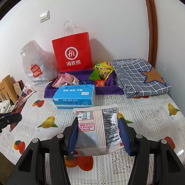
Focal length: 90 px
If you stretched a string from the table seen at column 147, row 118 straight to the blue tissue box seen at column 75, row 96, how long would it be?
A: 182 mm
B: 257 mm
B
The blue tissue box seen at column 75, row 96 closer than 200 mm to the lens?
A: Yes
B: No
B
Which one is less deep in the scene, the surface at column 100, row 114 or the table seen at column 147, row 118?
A: the table seen at column 147, row 118
B: the surface at column 100, row 114
B
How far back from the lens is the surface at column 41, row 45?
A: 300 mm
B: 164 mm
C: 548 mm
D: 1003 mm
C
What's the camera's distance to the surface at column 54, row 38?
A: 1061 mm
B: 129 mm
C: 526 mm
D: 260 mm
C
Estimate the extra distance from the camera to the surface at column 127, row 76 compared with the surface at column 160, row 121.
A: 125 mm
B: 199 mm
B
Tell me the distance from the camera to the surface at column 30, row 104.
A: 1821 mm
B: 389 mm
C: 3938 mm
D: 842 mm
B
